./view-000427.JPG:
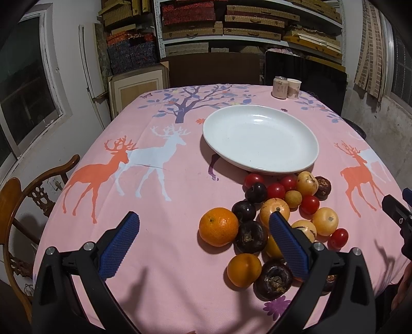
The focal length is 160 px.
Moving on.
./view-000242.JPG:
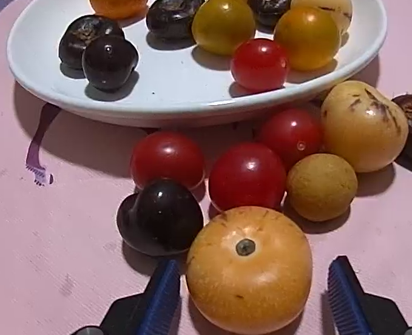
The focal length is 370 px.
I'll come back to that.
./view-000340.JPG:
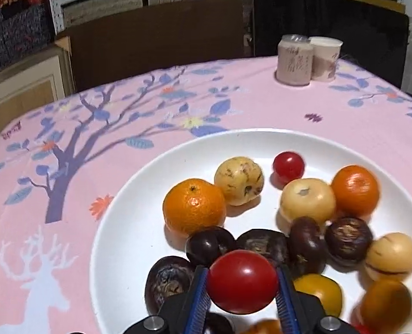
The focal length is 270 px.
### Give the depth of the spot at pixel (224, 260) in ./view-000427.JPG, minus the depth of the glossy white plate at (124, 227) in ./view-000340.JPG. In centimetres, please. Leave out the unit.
-2.6

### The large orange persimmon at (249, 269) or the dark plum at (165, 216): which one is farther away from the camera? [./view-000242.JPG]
dark plum

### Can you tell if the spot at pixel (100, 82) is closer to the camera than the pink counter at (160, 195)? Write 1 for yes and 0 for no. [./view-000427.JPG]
0

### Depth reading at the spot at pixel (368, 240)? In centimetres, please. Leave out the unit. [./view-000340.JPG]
15.8

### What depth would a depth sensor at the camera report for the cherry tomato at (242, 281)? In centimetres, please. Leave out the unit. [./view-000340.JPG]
9.6

